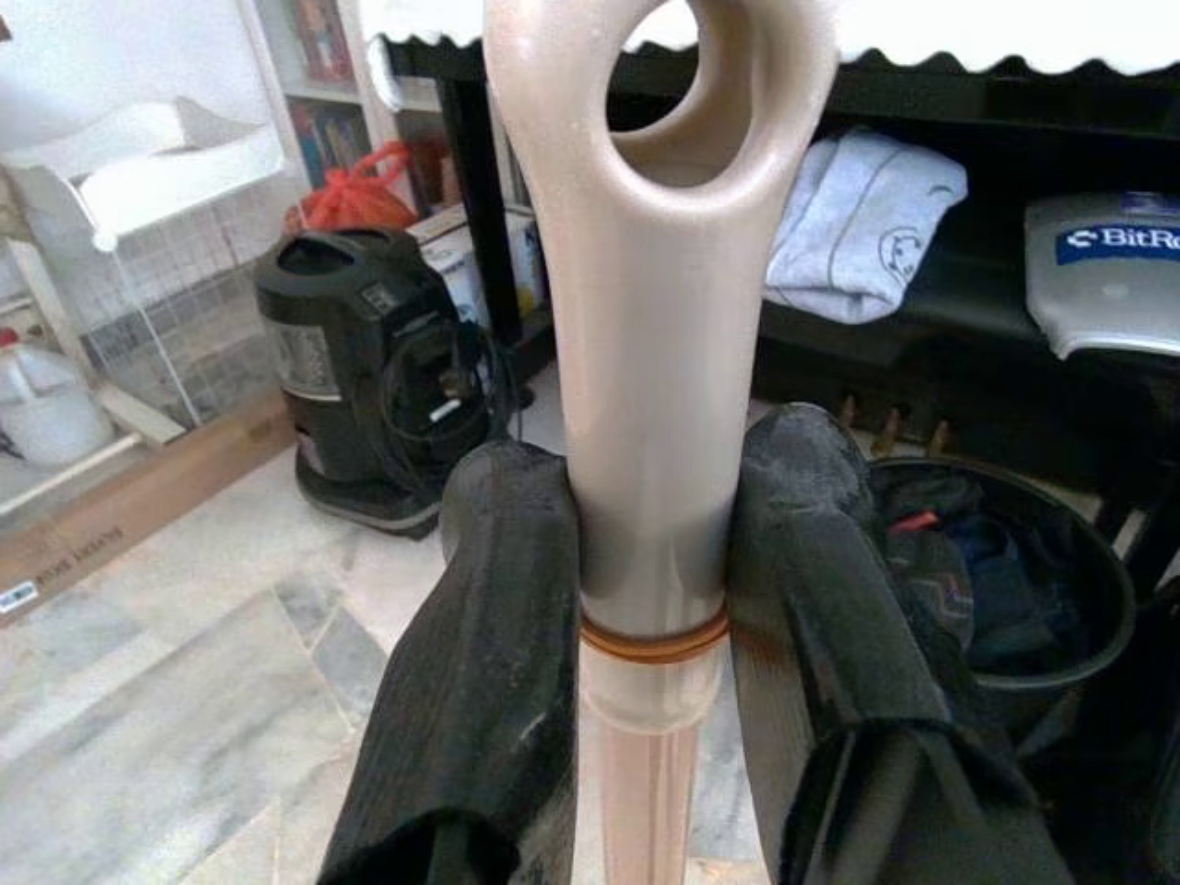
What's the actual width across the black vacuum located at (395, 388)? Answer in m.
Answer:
0.315
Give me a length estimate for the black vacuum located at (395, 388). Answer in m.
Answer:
0.468
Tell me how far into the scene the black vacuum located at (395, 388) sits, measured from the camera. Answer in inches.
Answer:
39.2
